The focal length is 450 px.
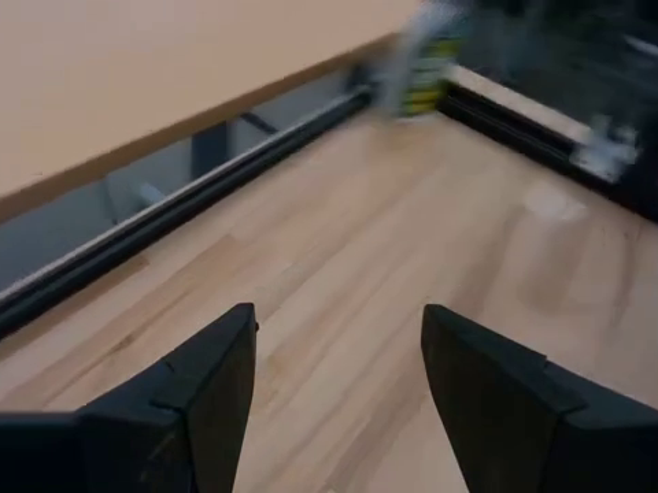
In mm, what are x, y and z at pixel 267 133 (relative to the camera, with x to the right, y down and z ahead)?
(-77, -140, 550)

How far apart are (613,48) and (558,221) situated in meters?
3.103

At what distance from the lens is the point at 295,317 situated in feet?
1.287

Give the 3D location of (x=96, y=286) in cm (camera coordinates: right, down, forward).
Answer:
(-20.0, 3.5, 37.1)

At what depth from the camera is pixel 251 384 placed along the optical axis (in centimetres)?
9.8

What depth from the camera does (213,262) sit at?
41.4 cm

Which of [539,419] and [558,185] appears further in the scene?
[558,185]

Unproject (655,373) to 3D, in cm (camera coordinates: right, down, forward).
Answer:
(31.2, 12.2, 43.4)

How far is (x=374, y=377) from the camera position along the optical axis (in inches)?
14.52

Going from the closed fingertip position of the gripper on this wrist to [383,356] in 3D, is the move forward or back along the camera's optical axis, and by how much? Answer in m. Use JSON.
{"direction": "forward", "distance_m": 0.274}

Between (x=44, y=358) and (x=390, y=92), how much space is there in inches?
20.40

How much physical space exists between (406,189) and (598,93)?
3.265 metres

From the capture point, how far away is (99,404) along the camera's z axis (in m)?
0.059

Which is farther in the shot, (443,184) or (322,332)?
(443,184)

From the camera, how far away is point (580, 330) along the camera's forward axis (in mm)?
451

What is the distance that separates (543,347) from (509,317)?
40 mm

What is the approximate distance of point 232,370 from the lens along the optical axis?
0.078 metres

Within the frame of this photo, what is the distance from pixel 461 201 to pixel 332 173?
0.163m

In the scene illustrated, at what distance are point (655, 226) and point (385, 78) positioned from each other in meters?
0.411

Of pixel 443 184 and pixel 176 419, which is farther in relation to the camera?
pixel 443 184

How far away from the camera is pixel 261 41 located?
65.8 centimetres

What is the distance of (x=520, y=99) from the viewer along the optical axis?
76.8 cm

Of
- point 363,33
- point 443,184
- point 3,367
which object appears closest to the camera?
point 3,367

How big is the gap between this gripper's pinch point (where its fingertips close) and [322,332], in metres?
0.284

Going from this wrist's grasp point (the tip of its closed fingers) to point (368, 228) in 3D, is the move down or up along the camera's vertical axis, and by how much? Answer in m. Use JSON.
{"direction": "up", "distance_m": 0.040}

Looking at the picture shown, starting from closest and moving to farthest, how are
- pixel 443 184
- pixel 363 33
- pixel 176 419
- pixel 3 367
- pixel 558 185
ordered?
1. pixel 176 419
2. pixel 3 367
3. pixel 443 184
4. pixel 558 185
5. pixel 363 33

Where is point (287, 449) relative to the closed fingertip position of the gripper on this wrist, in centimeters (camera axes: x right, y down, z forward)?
(-3.5, 12.6, 20.5)
